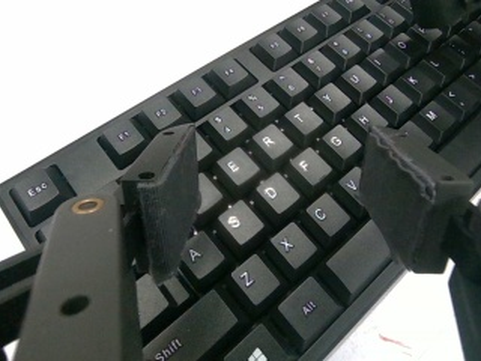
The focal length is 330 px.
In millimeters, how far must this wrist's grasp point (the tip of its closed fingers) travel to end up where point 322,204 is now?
33

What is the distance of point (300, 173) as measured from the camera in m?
0.13

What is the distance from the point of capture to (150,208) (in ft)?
0.24

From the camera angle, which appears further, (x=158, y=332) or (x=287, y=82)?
(x=287, y=82)

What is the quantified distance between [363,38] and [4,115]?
18.5 centimetres

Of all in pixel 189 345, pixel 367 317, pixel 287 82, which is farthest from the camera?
pixel 287 82

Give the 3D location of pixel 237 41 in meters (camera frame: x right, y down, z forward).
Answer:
(-0.001, -0.083, 0.194)

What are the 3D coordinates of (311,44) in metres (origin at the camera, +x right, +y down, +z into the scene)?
(0.037, -0.070, 0.166)

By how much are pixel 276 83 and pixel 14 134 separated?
0.418 ft

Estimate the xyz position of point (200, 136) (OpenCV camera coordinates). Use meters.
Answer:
(-0.017, -0.019, 0.139)

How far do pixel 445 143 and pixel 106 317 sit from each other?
15.4 centimetres

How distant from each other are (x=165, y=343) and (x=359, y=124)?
11.6 centimetres

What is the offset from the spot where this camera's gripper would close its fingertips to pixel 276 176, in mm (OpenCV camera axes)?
(4, 3, 24)

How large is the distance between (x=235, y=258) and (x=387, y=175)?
0.06 meters

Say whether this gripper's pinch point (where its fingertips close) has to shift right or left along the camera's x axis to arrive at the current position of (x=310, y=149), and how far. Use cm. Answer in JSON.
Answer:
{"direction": "right", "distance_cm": 1.9}

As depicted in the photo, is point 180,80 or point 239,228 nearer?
point 239,228

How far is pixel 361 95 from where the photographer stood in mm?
151

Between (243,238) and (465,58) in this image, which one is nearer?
(243,238)

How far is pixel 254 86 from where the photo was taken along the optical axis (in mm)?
154

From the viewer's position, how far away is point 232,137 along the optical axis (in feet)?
0.45

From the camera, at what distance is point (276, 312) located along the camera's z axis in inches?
4.41

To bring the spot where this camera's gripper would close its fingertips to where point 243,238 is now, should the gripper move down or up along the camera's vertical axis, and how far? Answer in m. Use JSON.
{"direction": "down", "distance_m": 0.026}

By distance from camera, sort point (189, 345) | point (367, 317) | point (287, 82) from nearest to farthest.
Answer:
point (189, 345) → point (367, 317) → point (287, 82)

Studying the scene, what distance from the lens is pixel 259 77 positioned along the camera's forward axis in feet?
0.52

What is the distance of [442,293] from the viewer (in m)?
0.13

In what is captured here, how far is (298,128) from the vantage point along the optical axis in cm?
14.1

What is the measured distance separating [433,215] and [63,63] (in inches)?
7.57
